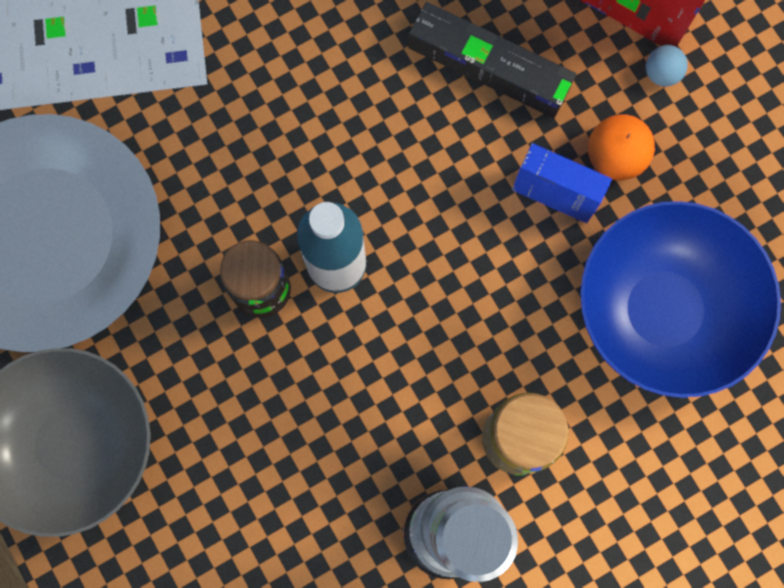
Query: what is distance of the jar at <525, 434> to the camera
Measure in inches. No need to be exact. Just the number.
Result: 40
Query: what is distance of the bottle at <332, 247> to the camera
Measure in inches. No need to be exact. Just the number.
Result: 40
Query: Find the depth of the bowl at <68, 441>. Measure in inches. No need to be exact. Just the number.
Result: 45
Query: is the surface at <674, 232> closer than 60 inches to the camera
Result: Yes.
